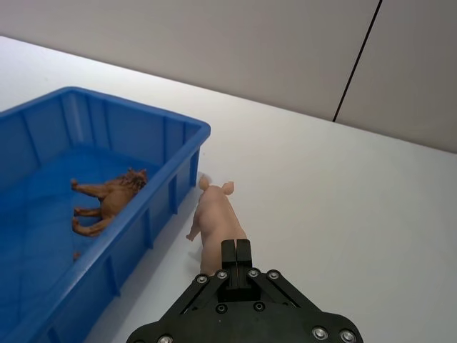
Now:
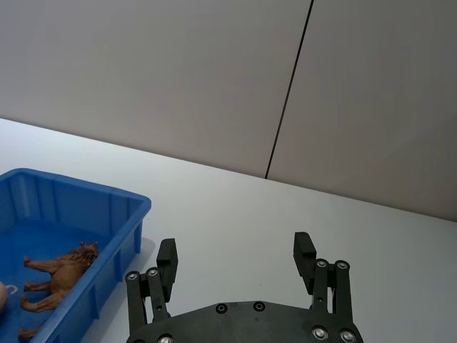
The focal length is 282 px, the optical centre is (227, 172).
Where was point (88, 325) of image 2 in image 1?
[140, 254]
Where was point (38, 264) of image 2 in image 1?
[86, 188]
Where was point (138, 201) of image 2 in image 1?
[195, 126]
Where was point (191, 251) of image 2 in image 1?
[251, 191]
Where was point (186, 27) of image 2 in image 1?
out of view
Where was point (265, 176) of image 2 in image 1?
[334, 119]
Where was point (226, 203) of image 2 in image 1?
[290, 144]
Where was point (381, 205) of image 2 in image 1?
out of view
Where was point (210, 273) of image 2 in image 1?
[274, 216]
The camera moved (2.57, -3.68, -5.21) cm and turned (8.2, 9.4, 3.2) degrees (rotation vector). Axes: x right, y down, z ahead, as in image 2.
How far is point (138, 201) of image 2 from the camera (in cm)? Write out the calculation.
Same point in image 1: (195, 126)
Lens distortion: small
With the camera's turn undone = (195, 126) rotated by (-8.2, -9.4, -3.2) degrees = (146, 169)
Shift in y = 169 - 201 = -32 px
Pixels from centre = 169 - 172 = -3 px
Depth = (focal length * move down - pixels from centre * move ahead) / shift = (282 * (-3.68) - (-3) * (-5.21)) / (-32) = (-1037.76 - 15.63) / (-32) = -1053.39 / (-32) = 32.9 cm
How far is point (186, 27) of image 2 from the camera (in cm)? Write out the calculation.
Same point in image 1: out of view, so can't triangulate
Depth: about 50.0 cm
